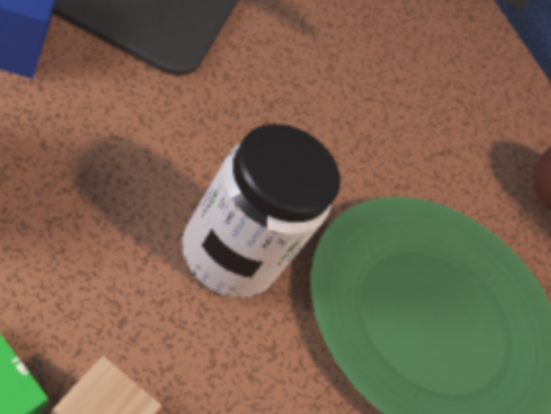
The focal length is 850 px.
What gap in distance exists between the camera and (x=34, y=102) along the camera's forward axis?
1.975 feet

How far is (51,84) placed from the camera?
2.026 feet

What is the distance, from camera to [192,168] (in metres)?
0.625

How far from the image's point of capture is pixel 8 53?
1.948 feet

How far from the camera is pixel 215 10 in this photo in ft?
2.349

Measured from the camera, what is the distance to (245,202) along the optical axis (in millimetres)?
505

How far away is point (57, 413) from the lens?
438mm

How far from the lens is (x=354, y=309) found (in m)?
0.603

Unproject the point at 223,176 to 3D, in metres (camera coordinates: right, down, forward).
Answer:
(-0.032, -0.018, 0.515)

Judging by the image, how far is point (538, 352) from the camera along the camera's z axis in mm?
641
